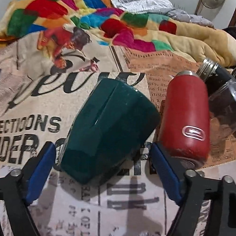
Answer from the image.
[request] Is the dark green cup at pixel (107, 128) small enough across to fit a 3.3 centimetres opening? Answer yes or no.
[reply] no
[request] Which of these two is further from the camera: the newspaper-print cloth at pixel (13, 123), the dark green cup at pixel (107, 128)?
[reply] the newspaper-print cloth
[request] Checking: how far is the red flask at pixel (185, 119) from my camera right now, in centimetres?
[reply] 12.5 centimetres
